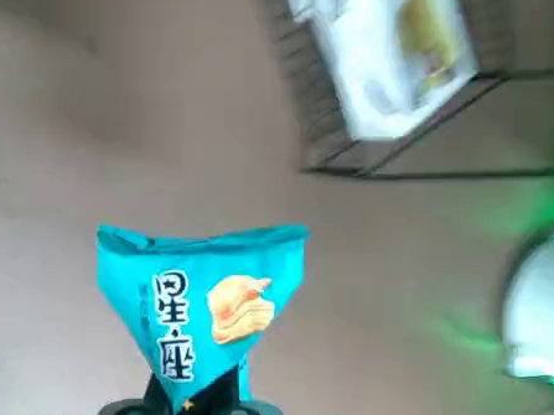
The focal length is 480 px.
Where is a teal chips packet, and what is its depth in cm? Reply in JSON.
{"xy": [197, 301], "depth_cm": 11.8}
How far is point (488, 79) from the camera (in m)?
0.464
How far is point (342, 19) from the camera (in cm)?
30.2
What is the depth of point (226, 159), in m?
0.334
